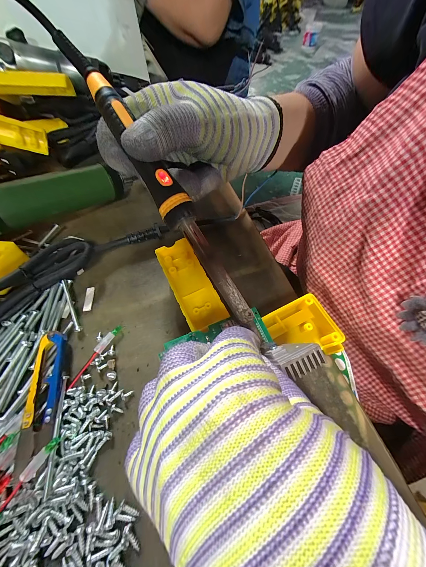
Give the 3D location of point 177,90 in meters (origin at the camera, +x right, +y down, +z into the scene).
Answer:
(-0.025, -0.138, 0.150)

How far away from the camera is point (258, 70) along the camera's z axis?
2.064 metres

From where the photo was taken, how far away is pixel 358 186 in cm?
15.8

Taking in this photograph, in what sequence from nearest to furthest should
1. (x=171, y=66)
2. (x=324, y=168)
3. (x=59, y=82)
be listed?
(x=324, y=168) < (x=59, y=82) < (x=171, y=66)

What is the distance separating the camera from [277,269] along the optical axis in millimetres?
220

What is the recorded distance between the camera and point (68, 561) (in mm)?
122

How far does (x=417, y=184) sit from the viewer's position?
13.6 centimetres

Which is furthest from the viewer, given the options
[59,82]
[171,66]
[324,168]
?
[171,66]

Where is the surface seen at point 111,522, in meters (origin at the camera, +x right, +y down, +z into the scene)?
(-0.063, 0.148, 0.129)

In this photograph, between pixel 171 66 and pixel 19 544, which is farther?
pixel 171 66

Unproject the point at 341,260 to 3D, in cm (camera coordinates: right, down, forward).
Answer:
(11.0, -2.0, 17.9)

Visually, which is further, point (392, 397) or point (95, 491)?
point (392, 397)

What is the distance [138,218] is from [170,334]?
149 mm

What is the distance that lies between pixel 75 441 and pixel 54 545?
0.163 feet

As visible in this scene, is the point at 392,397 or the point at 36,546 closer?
the point at 36,546

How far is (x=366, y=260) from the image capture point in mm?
161

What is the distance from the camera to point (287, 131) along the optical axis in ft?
0.694

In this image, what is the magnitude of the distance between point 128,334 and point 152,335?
2.3 centimetres

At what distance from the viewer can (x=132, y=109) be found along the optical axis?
0.497 feet

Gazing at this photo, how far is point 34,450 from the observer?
14.3 cm

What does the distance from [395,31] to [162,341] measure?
322mm

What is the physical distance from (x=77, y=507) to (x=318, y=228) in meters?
0.268

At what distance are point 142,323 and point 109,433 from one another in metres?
0.084
